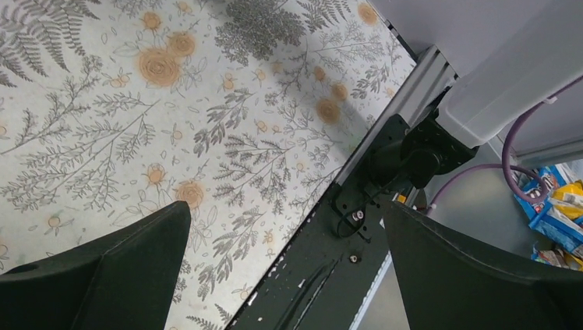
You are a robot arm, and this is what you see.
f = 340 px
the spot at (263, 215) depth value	14.7 in
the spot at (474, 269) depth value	3.0 in
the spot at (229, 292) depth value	13.2 in
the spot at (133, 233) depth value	4.0 in
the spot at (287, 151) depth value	16.2 in
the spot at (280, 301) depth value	14.1 in
